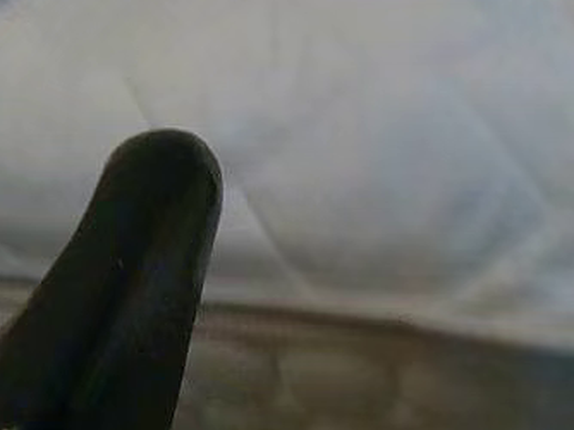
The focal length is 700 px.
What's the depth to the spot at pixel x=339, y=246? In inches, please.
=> 12.9 in
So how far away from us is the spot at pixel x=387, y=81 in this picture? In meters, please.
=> 0.341 m
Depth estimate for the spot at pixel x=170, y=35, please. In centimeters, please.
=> 41.6 cm
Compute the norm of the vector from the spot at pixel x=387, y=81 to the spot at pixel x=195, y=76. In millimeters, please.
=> 111 mm
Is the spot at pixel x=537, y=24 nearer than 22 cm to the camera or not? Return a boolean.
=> False
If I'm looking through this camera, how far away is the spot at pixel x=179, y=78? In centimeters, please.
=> 39.0 cm
